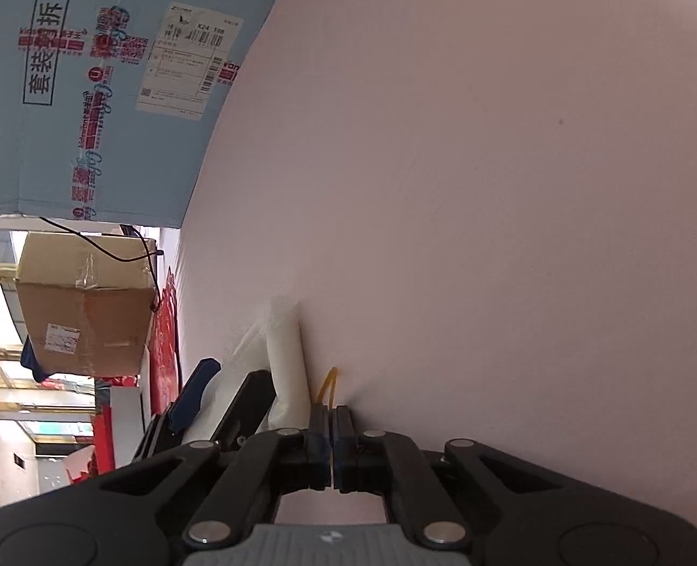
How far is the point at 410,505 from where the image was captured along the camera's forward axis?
2.37 inches

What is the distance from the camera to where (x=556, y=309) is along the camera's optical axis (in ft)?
0.303

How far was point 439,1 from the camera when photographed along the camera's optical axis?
132 millimetres

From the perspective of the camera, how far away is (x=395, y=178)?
15.1 cm

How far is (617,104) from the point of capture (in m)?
0.077

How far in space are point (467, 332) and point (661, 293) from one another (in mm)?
60

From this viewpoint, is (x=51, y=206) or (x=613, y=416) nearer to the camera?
(x=613, y=416)

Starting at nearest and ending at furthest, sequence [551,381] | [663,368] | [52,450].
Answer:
[663,368] < [551,381] < [52,450]

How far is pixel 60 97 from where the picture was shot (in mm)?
303

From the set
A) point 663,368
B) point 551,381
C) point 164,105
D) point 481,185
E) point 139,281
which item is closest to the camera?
point 663,368

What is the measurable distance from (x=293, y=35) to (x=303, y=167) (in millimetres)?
125

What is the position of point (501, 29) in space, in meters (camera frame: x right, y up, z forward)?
(0.051, 0.086, 0.108)

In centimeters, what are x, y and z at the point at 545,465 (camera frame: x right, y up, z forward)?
(5.2, -4.6, 8.8)

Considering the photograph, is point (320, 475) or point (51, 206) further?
point (51, 206)

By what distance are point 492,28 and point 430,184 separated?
0.062 metres

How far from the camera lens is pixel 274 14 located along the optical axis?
0.971ft

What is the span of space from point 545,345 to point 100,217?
20.66 inches

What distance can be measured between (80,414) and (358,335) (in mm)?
4993

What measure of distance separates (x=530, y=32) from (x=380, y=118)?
7.7 cm

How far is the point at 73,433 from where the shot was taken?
474.8cm

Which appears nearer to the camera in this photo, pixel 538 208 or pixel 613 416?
pixel 613 416

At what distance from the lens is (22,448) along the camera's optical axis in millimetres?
4116

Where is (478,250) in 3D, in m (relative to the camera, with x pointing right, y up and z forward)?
(0.039, 0.010, 0.116)
